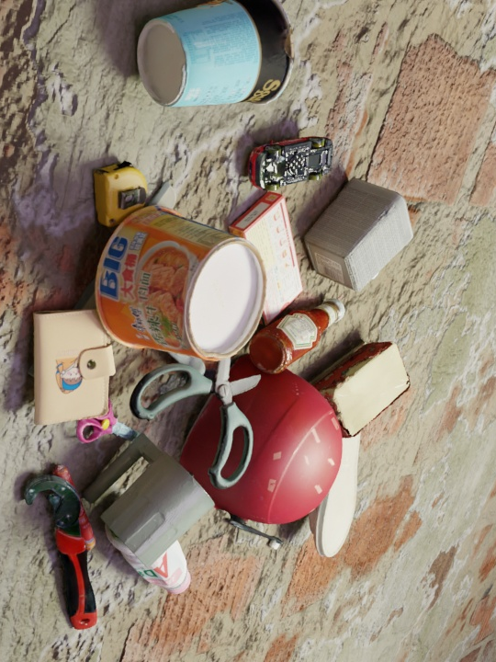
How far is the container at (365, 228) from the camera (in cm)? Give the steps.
Edges: (396, 191), (325, 277)
Physical size across the line of sight ≈ 14.7 cm
Apparent size = sqrt((396 - 325)^2 + (277 - 191)^2) = 112 px
Focal length ≈ 840 px
Depth = focal length * physical size / apparent size = 840 * 14.7 / 112 = 110.2 cm
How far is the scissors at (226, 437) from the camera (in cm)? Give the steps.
Edges: (226, 358), (226, 488)
Physical size across the line of sight ≈ 15.0 cm
Apparent size = 488 - 358 = 130 px
Depth = focal length * physical size / apparent size = 840 * 15.0 / 130 = 96.9 cm
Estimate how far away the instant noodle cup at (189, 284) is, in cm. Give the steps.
Edges: (94, 283), (264, 283)
Physical size across the line of sight ≈ 16.9 cm
Apparent size = 264 - 94 = 170 px
Depth = focal length * physical size / apparent size = 840 * 16.9 / 170 = 83.5 cm
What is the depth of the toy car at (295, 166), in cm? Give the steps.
Edges: (249, 170), (332, 156)
Physical size across the line of sight ≈ 9.9 cm
Apparent size = sqrt((332 - 249)^2 + (170 - 156)^2) = 84 px
Depth = focal length * physical size / apparent size = 840 * 9.9 / 84 = 99.0 cm
